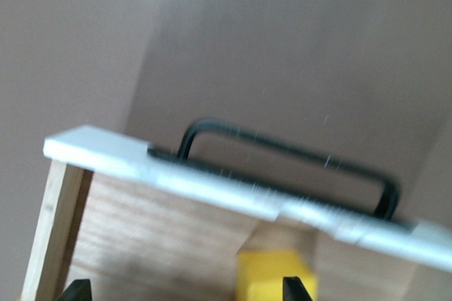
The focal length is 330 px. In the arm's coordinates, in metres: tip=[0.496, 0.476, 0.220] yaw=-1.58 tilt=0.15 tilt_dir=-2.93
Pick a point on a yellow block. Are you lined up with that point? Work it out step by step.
Yellow block: pixel (262, 268)
Spot straight below the gripper: (190, 210)
Offset right in the picture: about 0.052 m
Offset up in the picture: about -0.037 m
Picture right, in the arm's axes = (cos(yaw), sin(yaw)) = (cos(-1.58), sin(-1.58)) = (-0.009, -1.000)
Picture up, in the arm's axes = (-sin(yaw), cos(yaw)) = (1.000, -0.009)
Move = offset right * picture right + offset up * picture up = 0.052 * (-0.009, -1.000) + (-0.037) * (1.000, -0.009) = (-0.037, -0.052) m
Goal = tip + move = (0.496, 0.476) + (-0.037, -0.052) = (0.459, 0.424) m
Distance to move = sqrt((-0.037)^2 + (-0.052)^2) = 0.064 m
Lined up (within 0.02 m)? 0.064 >= 0.02, so no
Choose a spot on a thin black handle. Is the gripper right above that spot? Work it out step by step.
Thin black handle: pixel (388, 200)
Spot straight below the gripper: (190, 210)
Offset right in the picture: about 0.141 m
Offset up in the picture: about 0.015 m
Picture right, in the arm's axes = (cos(yaw), sin(yaw)) = (cos(-1.58), sin(-1.58)) = (-0.009, -1.000)
Picture up, in the arm's axes = (-sin(yaw), cos(yaw)) = (1.000, -0.009)
Move = offset right * picture right + offset up * picture up = 0.141 * (-0.009, -1.000) + 0.015 * (1.000, -0.009) = (0.014, -0.141) m
Goal = tip + move = (0.496, 0.476) + (0.014, -0.141) = (0.510, 0.335) m
Distance to move = sqrt(0.014^2 + (-0.141)^2) = 0.142 m
Lined up (within 0.02 m)? 0.142 >= 0.02, so no
